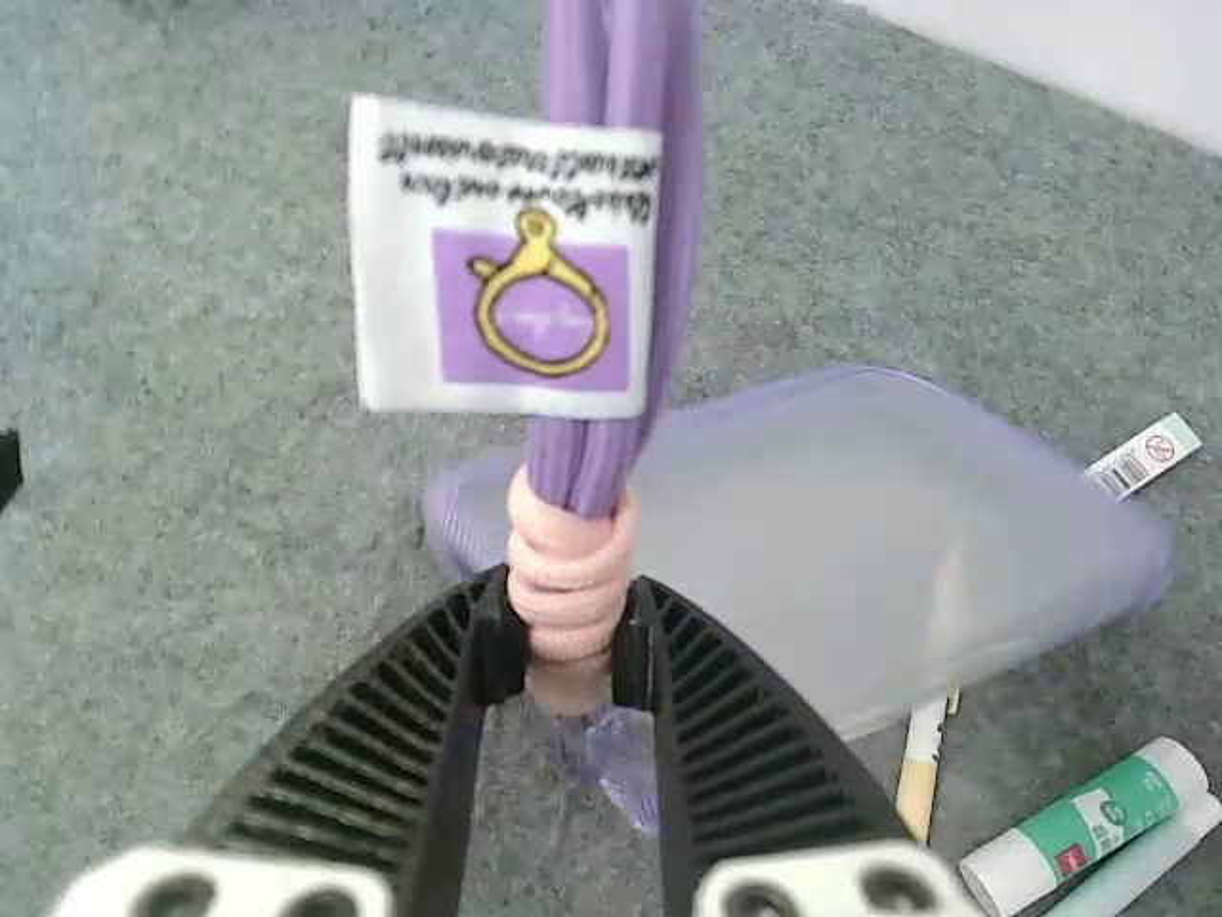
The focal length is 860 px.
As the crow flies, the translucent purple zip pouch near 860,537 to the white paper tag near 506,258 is 243 mm.
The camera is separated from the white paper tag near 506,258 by 84 mm.
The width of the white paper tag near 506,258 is 29 mm.
